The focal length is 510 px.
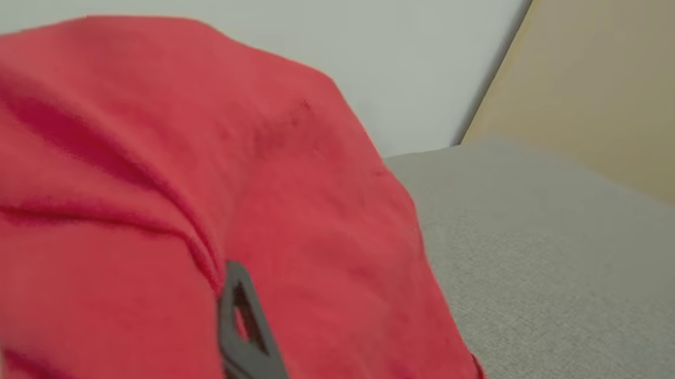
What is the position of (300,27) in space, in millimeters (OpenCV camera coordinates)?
(-52, -212, 685)

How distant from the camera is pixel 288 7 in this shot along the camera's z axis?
0.651m

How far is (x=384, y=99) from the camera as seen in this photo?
3.055 ft

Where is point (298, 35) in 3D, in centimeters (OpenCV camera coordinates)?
(-5.5, -20.3, 68.8)

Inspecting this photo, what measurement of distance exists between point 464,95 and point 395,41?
1.101 feet

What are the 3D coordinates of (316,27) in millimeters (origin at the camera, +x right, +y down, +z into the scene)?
(-32, -217, 707)

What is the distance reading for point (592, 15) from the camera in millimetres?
1038

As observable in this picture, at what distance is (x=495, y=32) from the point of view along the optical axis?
1091mm

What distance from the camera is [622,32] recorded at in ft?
3.343

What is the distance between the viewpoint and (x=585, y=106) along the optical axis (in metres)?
1.080

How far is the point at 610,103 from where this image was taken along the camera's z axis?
3.497 ft

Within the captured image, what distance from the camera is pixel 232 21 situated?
59.4 centimetres

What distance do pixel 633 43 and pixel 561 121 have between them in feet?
0.550

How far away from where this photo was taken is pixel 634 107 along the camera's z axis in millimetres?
1058

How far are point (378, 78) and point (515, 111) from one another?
1.258 feet
